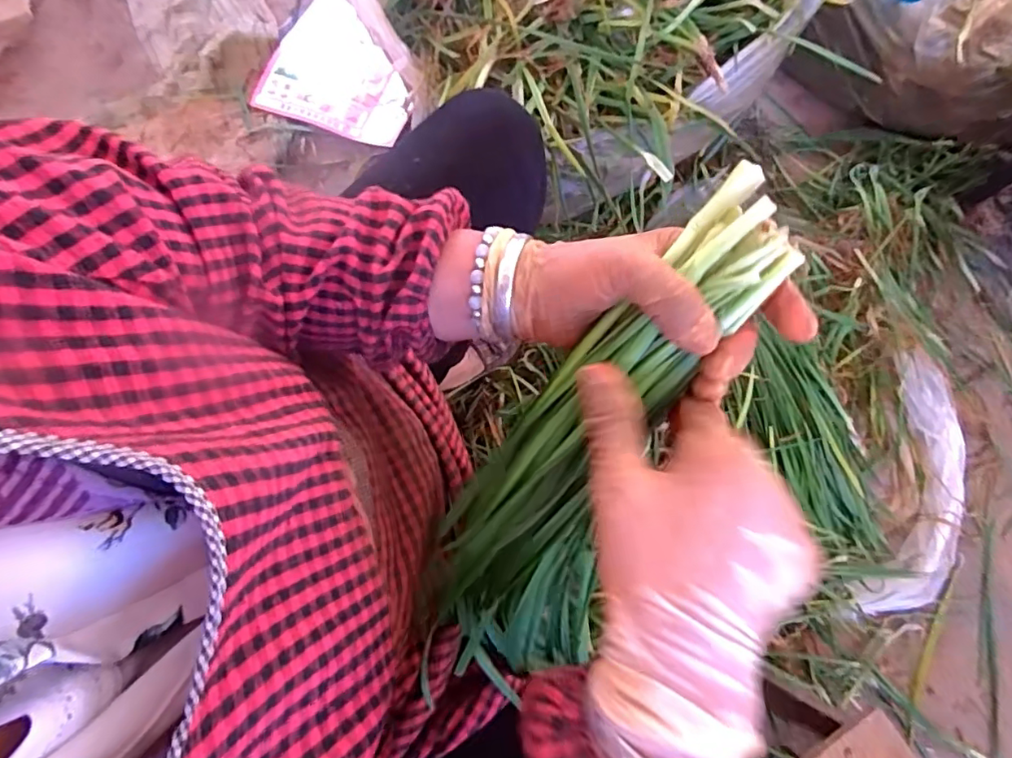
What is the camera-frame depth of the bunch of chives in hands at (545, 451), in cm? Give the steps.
Edges: (744, 158), (461, 672)
True size across the view: about 35.6 cm
Size in pixels = sqrt((744 - 461)^2 + (672 - 158)^2) = 587 px
Focal length: about 560 px
Depth = focal length * true size / size in pixels = 560 * 35.6 / 587 = 34.0 cm
